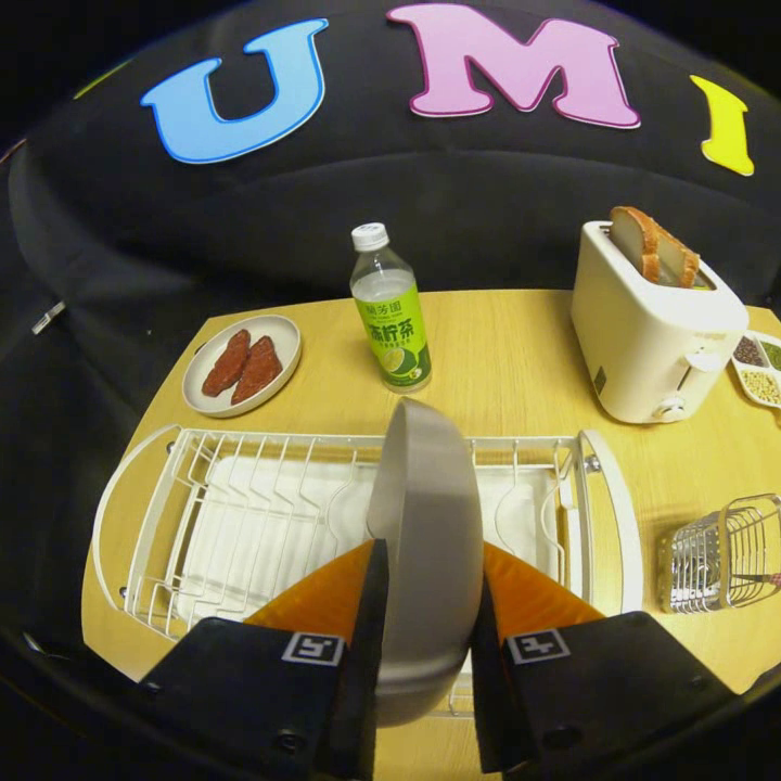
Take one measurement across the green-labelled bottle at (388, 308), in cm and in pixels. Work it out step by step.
Physical size ~ 5.8 cm
Edges: (359, 314), (420, 302)
Apparent size = sqrt((420 - 359)**2 + (314 - 302)**2) = 62 px
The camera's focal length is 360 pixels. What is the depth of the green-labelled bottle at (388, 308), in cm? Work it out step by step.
Depth = focal length * physical size / apparent size = 360 * 5.8 / 62 = 33.7 cm
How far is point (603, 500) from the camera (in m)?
0.296
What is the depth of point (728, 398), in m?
0.335
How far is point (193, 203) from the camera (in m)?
0.403
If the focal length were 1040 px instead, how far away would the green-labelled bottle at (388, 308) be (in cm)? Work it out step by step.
Depth = focal length * physical size / apparent size = 1040 * 5.8 / 62 = 97.3 cm
